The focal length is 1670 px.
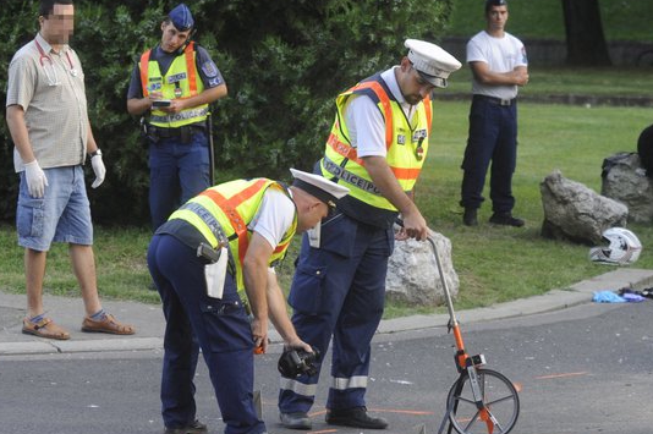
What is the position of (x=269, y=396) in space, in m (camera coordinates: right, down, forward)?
(-0.31, 0.99, 9.19)

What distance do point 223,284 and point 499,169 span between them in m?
8.03

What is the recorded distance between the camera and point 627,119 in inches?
1099

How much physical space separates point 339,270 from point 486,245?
243 inches

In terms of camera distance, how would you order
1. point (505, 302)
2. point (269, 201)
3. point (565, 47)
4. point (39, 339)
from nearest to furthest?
point (269, 201)
point (39, 339)
point (505, 302)
point (565, 47)

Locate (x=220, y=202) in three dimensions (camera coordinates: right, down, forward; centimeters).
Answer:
(-48, -7, 759)

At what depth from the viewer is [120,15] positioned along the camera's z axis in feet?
44.2

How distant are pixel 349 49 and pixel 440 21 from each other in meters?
1.15

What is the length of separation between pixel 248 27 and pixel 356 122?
6125 millimetres

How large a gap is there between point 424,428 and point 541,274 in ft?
18.0

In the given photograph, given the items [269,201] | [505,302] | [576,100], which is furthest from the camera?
[576,100]

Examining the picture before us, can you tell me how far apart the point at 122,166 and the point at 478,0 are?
147 feet

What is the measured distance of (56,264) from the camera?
1260 cm

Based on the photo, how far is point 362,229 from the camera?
27.4 feet

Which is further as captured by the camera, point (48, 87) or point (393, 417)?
point (48, 87)

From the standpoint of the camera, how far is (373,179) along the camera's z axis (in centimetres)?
819

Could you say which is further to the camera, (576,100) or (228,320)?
(576,100)

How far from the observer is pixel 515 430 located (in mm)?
8366

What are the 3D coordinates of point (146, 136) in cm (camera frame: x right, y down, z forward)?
(-136, -61, 1275)

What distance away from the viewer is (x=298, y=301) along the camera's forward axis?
832 centimetres

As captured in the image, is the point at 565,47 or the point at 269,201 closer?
the point at 269,201

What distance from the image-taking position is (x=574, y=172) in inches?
776

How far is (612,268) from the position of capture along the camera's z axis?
45.0 feet
